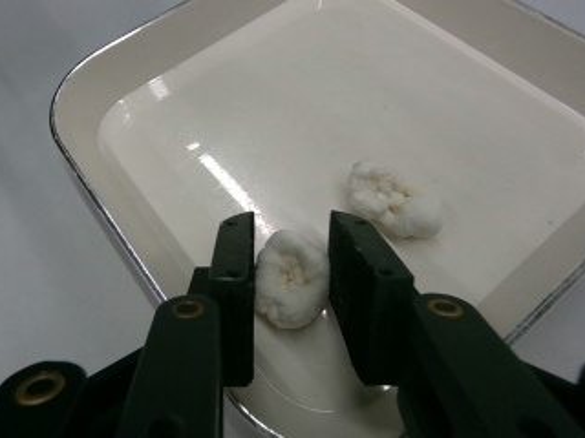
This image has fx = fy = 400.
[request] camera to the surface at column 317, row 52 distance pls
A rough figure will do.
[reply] That's 156mm.
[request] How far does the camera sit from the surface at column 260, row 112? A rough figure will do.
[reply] Maybe 143mm.
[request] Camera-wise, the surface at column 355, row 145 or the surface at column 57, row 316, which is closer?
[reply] The closer one is the surface at column 57, row 316.
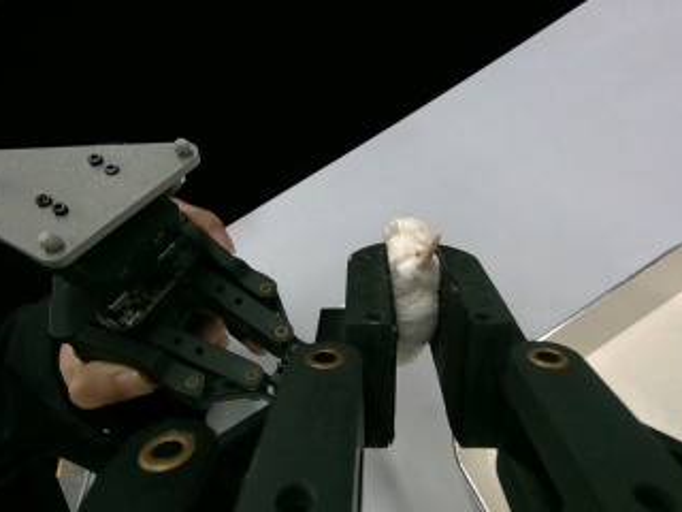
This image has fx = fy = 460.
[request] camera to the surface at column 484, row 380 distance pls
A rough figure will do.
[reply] That's 78mm.
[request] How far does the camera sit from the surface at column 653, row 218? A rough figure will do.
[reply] Maybe 233mm.
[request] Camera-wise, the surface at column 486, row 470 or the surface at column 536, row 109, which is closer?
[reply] The closer one is the surface at column 486, row 470.
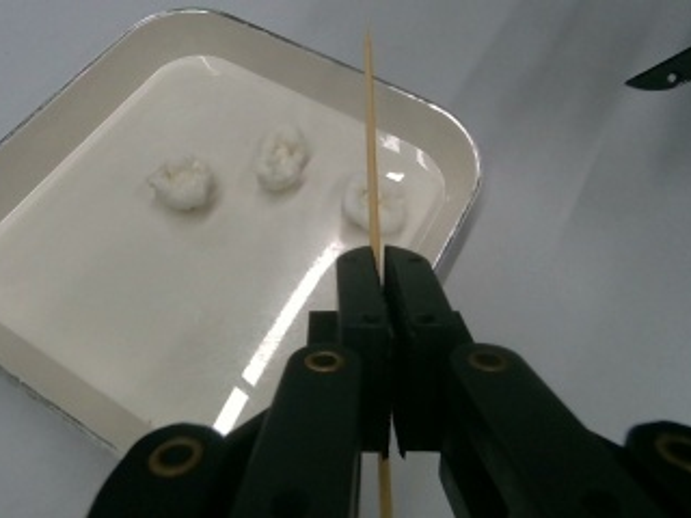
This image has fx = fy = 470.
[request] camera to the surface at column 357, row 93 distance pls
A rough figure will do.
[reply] That's 182mm.
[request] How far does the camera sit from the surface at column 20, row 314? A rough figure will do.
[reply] Maybe 148mm.
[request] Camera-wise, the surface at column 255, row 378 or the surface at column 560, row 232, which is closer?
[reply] The closer one is the surface at column 255, row 378.
